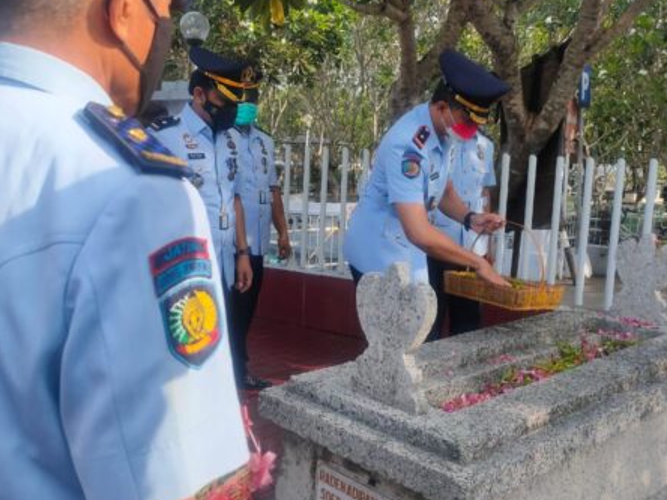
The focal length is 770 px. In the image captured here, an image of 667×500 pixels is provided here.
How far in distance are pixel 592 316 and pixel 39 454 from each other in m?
3.12

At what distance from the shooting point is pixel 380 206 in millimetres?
3378

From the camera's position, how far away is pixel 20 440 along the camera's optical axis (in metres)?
0.83

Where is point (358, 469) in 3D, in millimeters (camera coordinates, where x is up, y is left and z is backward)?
(-642, -73, -2249)

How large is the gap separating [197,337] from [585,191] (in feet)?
13.0

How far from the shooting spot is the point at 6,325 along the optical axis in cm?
79

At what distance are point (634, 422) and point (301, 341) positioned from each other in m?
3.33

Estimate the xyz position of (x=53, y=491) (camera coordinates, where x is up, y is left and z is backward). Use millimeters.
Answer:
(-267, 310, -848)

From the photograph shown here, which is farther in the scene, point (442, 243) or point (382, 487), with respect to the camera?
point (442, 243)

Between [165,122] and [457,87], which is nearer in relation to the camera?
[457,87]

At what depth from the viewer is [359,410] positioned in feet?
7.44

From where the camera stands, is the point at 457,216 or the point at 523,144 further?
the point at 523,144

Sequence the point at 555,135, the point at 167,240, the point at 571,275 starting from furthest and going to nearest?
the point at 571,275 > the point at 555,135 > the point at 167,240

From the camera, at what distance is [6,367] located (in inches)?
31.6

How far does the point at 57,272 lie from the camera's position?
0.78 m

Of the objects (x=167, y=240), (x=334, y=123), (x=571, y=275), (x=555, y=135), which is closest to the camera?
(x=167, y=240)

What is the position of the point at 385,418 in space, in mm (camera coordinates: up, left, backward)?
(-480, -148, -2191)

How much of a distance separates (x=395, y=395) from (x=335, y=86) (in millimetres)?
16414

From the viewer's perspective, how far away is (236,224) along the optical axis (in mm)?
4295

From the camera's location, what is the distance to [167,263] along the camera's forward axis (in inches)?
31.6

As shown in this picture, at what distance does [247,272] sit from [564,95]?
2438mm

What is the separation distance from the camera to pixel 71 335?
0.78 meters

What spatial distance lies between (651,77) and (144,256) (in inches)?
545
